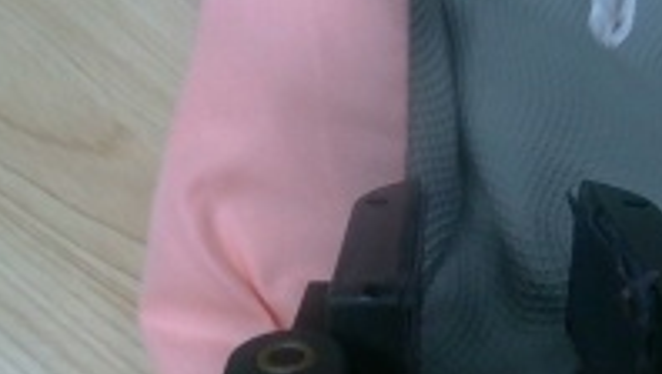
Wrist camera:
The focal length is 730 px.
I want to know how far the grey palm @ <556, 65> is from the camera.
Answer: I'd say 11.2 centimeters.
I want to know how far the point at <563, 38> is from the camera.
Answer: I'd say 11.7 centimeters.
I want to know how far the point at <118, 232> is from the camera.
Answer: I'd say 15.6 centimeters.
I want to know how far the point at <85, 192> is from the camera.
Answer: I'd say 16.1 centimeters.
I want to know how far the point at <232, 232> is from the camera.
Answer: I'd say 9.0 centimeters.
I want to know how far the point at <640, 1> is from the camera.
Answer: I'd say 12.1 centimeters.
